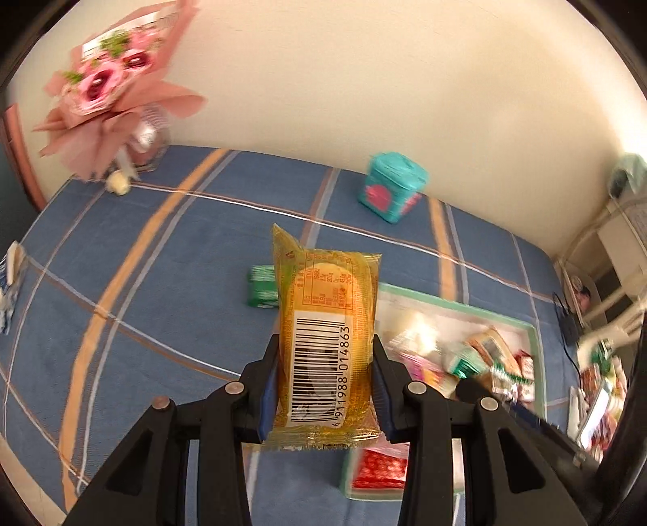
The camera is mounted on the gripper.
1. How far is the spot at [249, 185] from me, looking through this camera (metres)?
~0.370 m
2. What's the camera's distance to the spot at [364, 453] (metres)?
~0.194 m
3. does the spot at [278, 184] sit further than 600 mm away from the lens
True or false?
false
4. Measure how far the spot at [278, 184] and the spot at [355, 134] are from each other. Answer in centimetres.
~18.3 cm
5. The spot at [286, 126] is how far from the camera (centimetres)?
~41.9 cm
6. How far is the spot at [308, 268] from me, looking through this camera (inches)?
~4.2 in
